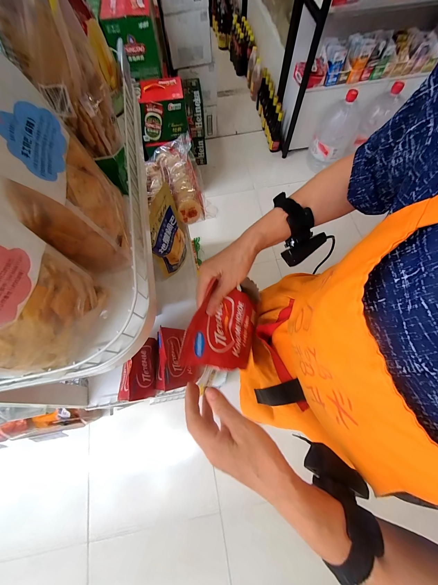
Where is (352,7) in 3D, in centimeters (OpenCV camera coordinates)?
(63.6, -135.3, 103.9)

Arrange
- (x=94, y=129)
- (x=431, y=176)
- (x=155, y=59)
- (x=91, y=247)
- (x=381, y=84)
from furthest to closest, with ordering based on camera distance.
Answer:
(x=381, y=84)
(x=155, y=59)
(x=94, y=129)
(x=91, y=247)
(x=431, y=176)

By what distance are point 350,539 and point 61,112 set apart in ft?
1.862

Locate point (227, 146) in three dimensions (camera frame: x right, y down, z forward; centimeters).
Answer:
(6.9, -118.3, 177.7)

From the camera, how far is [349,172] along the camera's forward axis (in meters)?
0.299

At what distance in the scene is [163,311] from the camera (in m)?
0.687

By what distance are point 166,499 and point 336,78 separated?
267.3 centimetres

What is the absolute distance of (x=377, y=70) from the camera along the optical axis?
1285 millimetres

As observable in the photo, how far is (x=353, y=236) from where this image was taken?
0.487 meters

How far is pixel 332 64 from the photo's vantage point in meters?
1.250

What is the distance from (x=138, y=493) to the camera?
1.227 meters

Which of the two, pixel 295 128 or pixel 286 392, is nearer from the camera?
pixel 286 392

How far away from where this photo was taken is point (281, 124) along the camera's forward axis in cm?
155.9

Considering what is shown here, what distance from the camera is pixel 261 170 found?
5.686 feet

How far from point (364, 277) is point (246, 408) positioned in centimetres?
53.4

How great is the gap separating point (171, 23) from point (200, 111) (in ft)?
1.412

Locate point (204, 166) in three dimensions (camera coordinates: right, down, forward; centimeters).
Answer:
(-11.3, -98.8, 171.7)

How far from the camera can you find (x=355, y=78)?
1.309 m

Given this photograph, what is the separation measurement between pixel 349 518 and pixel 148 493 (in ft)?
4.929

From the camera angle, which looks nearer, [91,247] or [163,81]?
[91,247]

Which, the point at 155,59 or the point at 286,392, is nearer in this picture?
the point at 286,392

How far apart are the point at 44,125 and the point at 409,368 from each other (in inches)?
15.83

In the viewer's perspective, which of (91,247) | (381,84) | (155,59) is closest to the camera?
(91,247)
